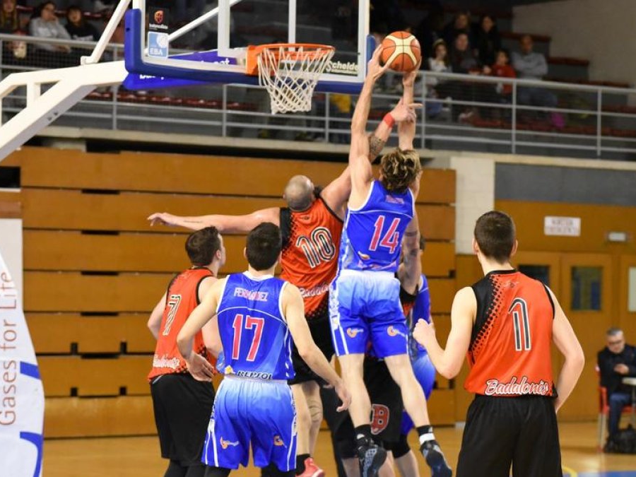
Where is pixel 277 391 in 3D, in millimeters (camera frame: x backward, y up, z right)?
(-7210, -819, -218)

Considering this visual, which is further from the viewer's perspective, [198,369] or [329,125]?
[329,125]

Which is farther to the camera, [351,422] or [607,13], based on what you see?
[607,13]

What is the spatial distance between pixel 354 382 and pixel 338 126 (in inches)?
358

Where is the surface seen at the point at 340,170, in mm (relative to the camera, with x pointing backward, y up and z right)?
(-16279, 823, 279)

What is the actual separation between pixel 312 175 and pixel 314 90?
698 cm

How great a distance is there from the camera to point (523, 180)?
17.5 metres

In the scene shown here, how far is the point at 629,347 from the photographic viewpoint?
593 inches

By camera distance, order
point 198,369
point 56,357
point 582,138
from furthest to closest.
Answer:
point 582,138
point 56,357
point 198,369

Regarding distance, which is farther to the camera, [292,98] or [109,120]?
[109,120]

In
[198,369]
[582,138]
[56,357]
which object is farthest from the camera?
[582,138]

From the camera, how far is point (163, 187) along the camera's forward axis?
50.7 ft

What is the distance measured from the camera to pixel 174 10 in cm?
899

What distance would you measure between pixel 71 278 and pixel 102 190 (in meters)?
1.05

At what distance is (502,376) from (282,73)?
3.53 metres

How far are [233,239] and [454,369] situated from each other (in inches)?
401

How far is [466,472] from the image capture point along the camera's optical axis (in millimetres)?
6069

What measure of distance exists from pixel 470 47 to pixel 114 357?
25.0ft

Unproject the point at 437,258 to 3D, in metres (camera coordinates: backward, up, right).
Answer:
(-16.91, -0.26, 1.50)

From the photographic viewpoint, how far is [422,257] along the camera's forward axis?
1691cm

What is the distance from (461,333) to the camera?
5.95m

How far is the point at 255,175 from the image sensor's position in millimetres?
15949

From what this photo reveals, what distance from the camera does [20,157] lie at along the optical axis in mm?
14683
